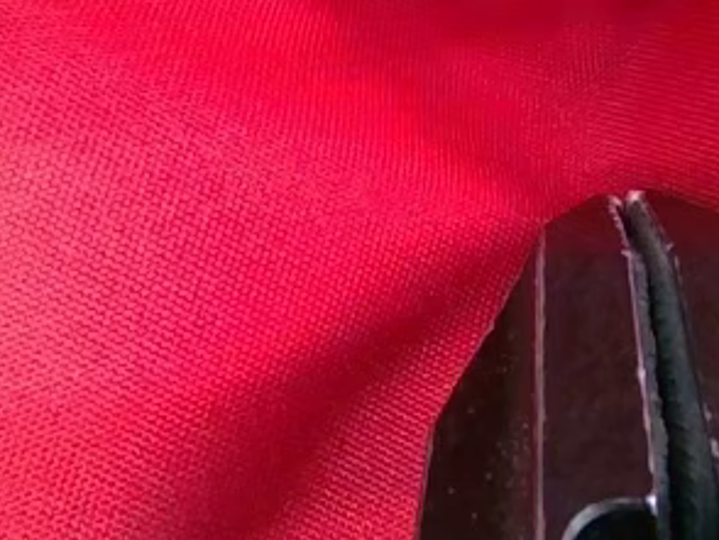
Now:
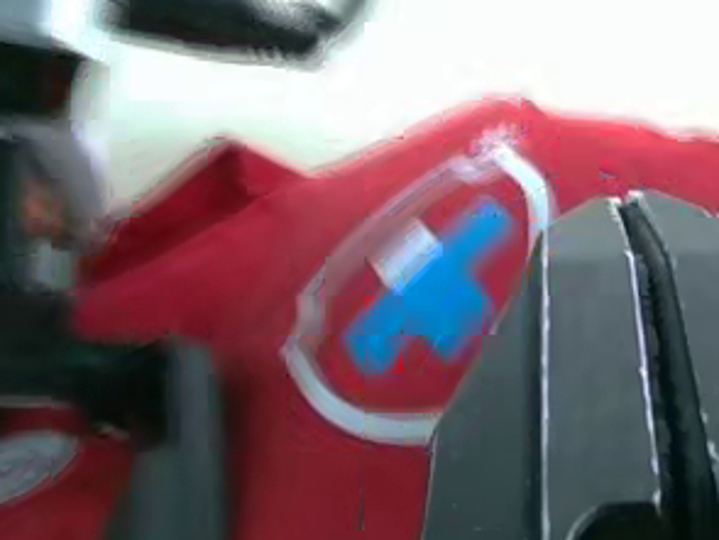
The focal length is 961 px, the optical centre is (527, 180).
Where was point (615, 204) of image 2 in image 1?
on the gripper
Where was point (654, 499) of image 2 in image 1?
on the gripper
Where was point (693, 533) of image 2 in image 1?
on the gripper
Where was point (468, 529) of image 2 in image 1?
on the gripper
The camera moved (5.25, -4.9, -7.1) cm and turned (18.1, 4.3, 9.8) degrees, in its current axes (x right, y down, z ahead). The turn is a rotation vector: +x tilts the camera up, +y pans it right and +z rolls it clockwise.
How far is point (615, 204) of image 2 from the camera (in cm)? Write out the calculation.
In image 1: it moves with the camera, so can't triangulate
Depth by eye ≈ 8.9 cm
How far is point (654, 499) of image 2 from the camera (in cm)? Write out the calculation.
In image 1: it moves with the camera, so can't triangulate
Depth by eye ≈ 5.8 cm
